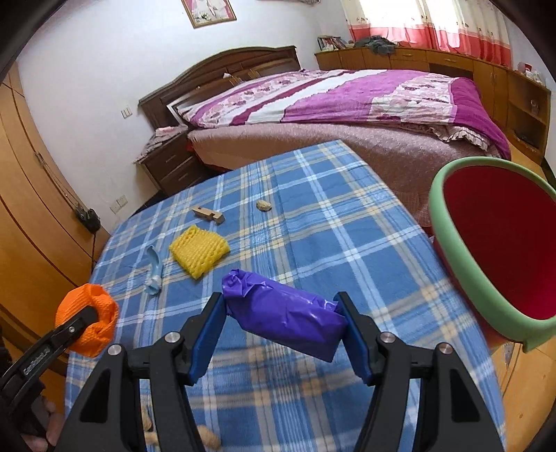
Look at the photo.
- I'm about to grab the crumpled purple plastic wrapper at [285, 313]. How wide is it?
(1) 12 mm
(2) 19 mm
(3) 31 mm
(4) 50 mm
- (3)
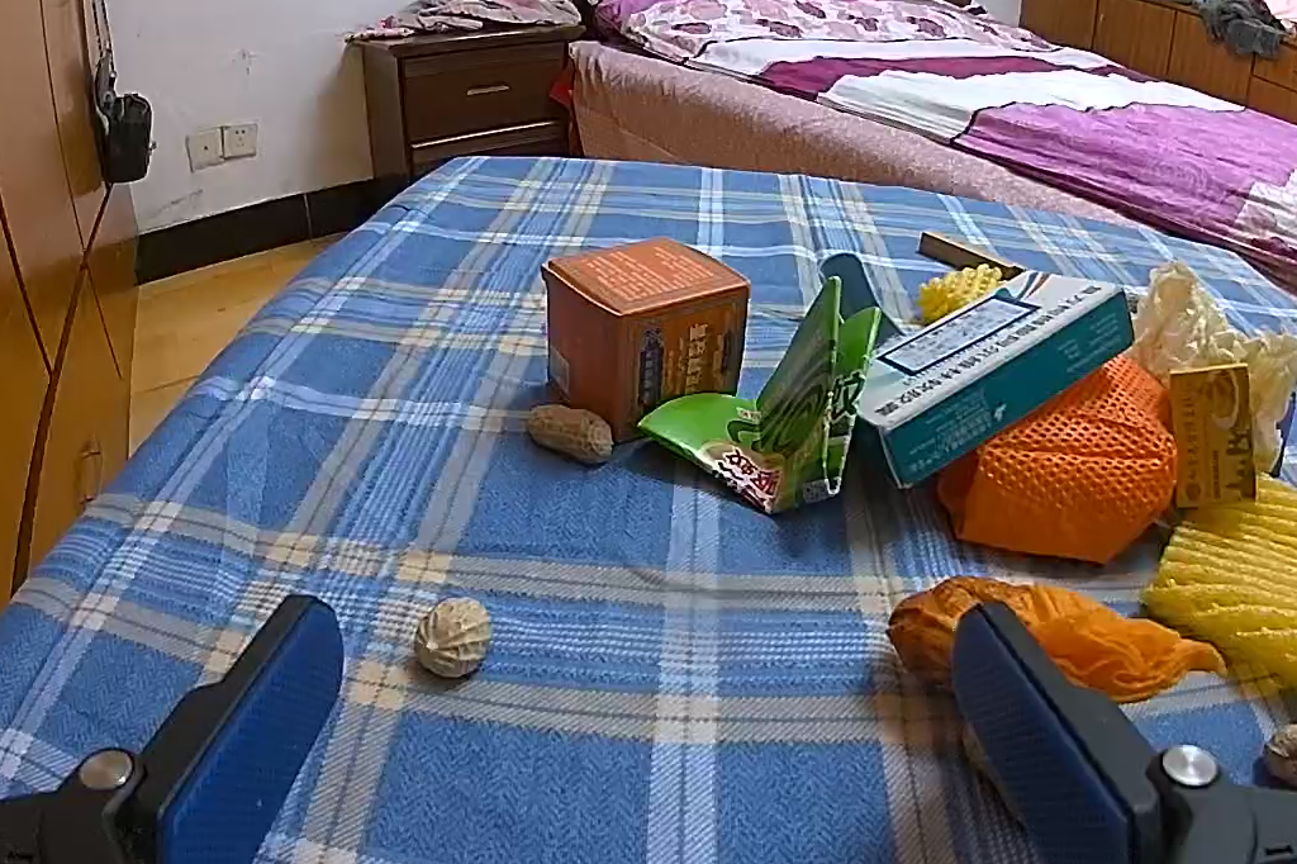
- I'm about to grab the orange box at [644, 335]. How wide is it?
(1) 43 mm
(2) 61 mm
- (2)
